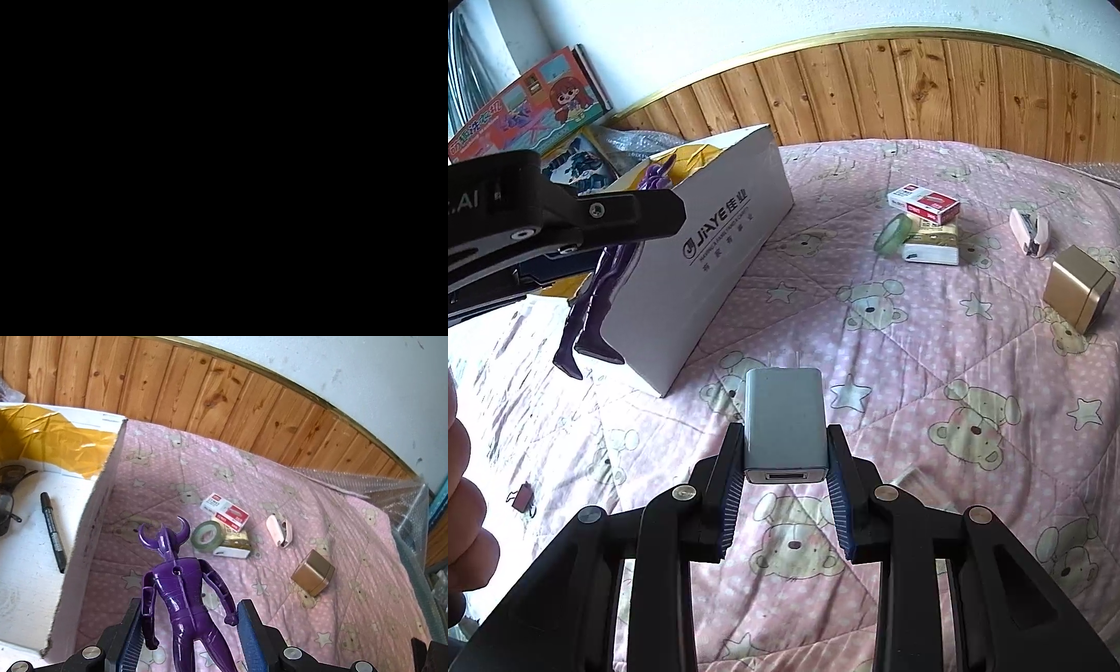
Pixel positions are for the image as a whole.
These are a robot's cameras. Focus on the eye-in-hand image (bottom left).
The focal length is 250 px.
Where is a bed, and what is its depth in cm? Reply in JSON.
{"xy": [335, 605], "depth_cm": 35.3}
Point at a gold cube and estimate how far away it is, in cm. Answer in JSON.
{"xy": [312, 571], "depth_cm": 34.2}
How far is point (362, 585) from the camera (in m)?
0.430
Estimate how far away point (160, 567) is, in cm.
11.7
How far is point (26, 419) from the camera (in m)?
0.277
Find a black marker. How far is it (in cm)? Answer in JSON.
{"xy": [52, 531], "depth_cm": 27.5}
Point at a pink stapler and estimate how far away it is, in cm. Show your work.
Location: (280, 531)
Edges: (272, 513), (288, 546)
Apparent size = √((288 - 272)² + (546 - 513)²) = 37 px
True size ≈ 6.4 cm
Distance = focal length · true size / apparent size = 250 · 6.4 / 37 = 43.2 cm
